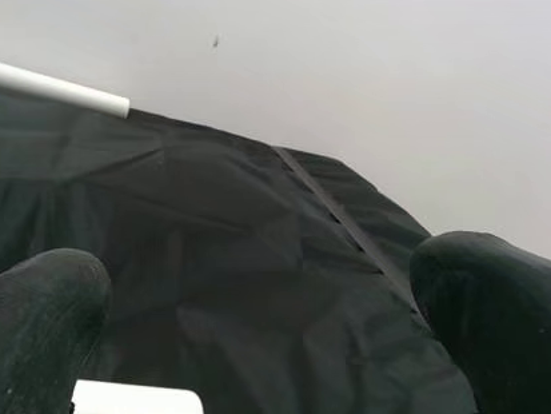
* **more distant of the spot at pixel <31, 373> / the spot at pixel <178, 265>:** the spot at pixel <178, 265>
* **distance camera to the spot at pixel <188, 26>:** 641 millimetres
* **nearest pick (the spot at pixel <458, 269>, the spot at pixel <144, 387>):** the spot at pixel <458, 269>
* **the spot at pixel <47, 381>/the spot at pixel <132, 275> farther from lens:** the spot at pixel <132, 275>
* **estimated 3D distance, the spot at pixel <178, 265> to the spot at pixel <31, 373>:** 263 millimetres
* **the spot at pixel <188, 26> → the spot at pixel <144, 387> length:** 528 millimetres
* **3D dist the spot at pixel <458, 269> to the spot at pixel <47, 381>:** 64 millimetres
